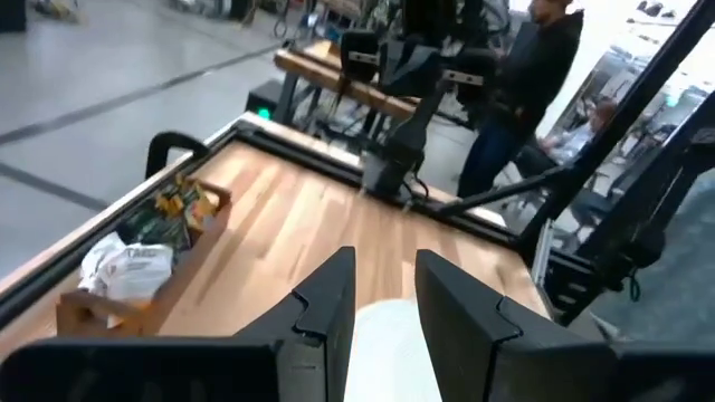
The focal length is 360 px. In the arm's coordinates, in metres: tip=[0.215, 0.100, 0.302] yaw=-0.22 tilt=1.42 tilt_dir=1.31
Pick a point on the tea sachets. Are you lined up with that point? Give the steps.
Tea sachets: pixel (127, 266)
Spot straight below the gripper: below the image
Error right in the image ≈ -0.179 m
Error up in the image ≈ 0.183 m
Image right, in the arm's axes = (cos(yaw), sin(yaw)) = (cos(-0.22), sin(-0.22)) = (0.976, -0.218)
Image up, in the arm's axes = (-sin(yaw), cos(yaw)) = (0.218, 0.976)
Move = error right × image right + error up × image up = -0.179 × (0.976, -0.218) + 0.183 × (0.218, 0.976) = (-0.135, 0.218) m
Goal = tip + move = (0.215, 0.100) + (-0.135, 0.218) = (0.080, 0.318) m
Distance to move = √((-0.135)² + 0.218²) = 0.256 m
Lined up (within 0.02 m)? 0.256 ≥ 0.02, so no
